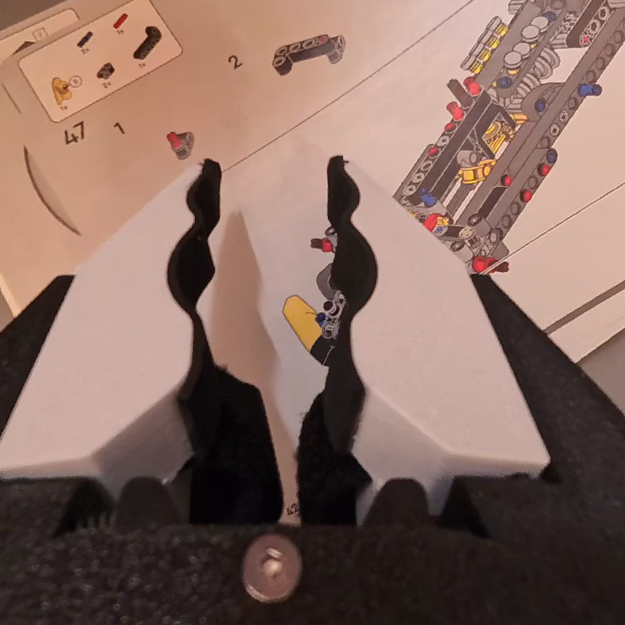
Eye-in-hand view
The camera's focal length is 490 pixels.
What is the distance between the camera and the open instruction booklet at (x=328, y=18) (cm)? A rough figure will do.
17 cm
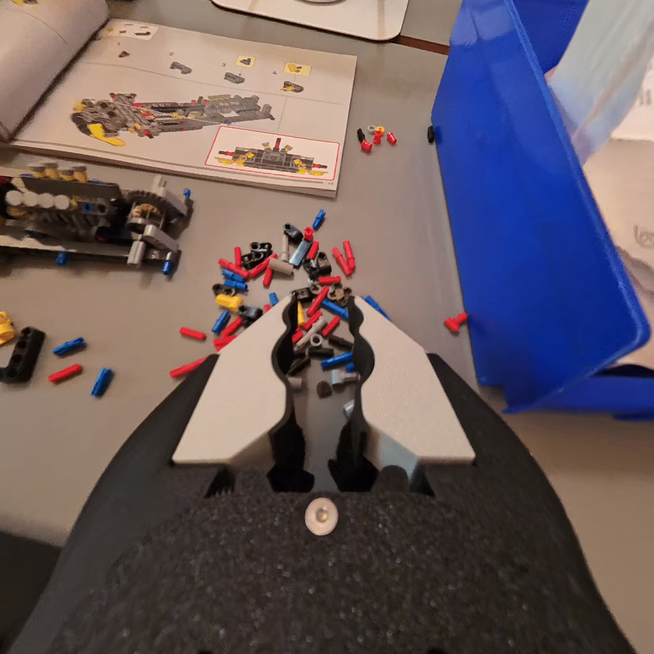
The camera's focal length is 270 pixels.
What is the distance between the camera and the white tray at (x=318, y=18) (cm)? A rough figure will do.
31 cm
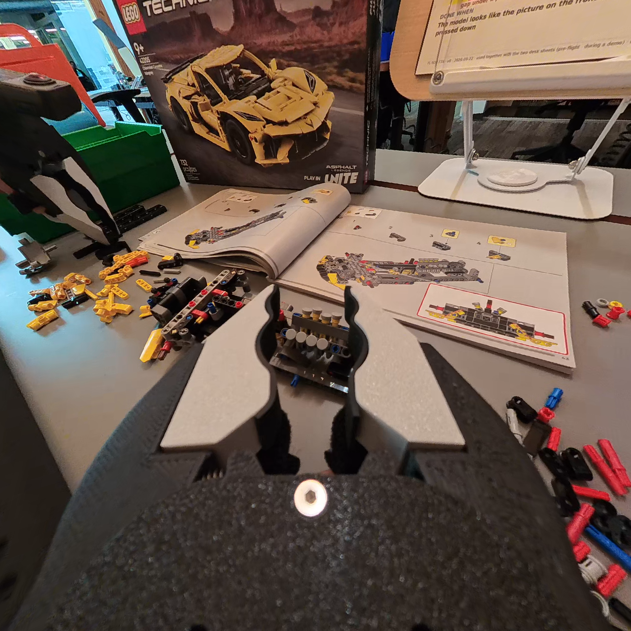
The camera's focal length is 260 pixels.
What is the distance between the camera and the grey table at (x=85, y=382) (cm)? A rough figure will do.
23 cm
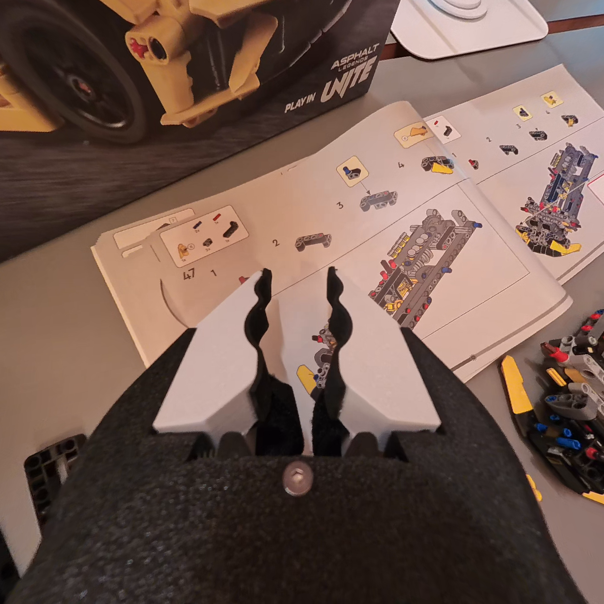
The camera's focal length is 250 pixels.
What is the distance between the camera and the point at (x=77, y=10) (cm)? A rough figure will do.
9 cm
